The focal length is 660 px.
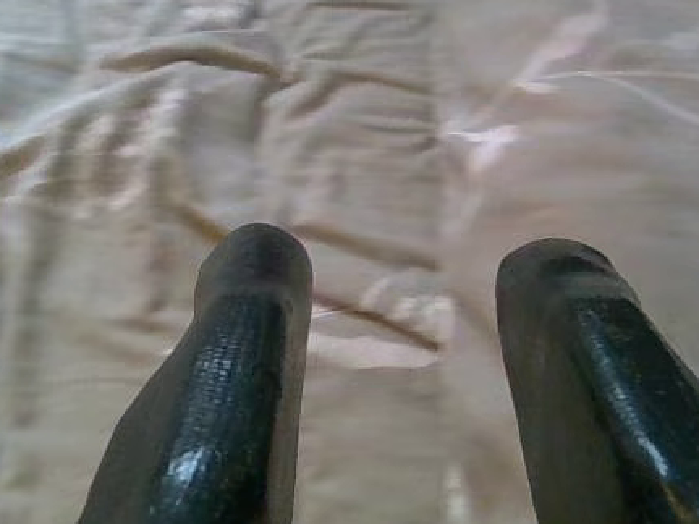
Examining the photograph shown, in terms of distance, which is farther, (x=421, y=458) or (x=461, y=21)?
(x=461, y=21)

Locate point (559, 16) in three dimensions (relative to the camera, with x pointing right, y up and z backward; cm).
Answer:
(11.4, 13.4, -34.9)

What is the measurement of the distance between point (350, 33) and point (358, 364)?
260 millimetres

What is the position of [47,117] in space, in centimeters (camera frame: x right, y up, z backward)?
(-19.6, 9.4, -42.2)

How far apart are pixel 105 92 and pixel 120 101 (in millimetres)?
13

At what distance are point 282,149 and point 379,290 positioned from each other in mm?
120

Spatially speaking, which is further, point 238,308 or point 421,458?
point 421,458

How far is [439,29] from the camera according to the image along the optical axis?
44.3 centimetres

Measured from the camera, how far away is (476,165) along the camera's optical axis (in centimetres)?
34.0

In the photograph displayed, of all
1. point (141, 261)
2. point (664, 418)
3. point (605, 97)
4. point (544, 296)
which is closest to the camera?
point (664, 418)

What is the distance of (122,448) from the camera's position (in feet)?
0.204

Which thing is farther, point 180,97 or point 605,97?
point 180,97

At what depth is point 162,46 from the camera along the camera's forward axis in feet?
1.513

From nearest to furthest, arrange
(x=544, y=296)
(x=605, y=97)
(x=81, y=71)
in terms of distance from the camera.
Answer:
(x=544, y=296) → (x=605, y=97) → (x=81, y=71)

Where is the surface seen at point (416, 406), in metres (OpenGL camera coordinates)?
(0.034, -0.074, -0.338)

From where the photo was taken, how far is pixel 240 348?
67 mm

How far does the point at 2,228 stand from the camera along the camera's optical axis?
382 millimetres

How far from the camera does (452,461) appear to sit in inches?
11.91

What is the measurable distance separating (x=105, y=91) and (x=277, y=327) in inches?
16.25

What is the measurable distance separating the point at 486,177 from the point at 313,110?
160mm

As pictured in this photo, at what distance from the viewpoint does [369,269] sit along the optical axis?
0.376 m

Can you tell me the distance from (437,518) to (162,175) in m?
0.252

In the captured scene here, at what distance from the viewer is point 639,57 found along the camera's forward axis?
1.066 feet
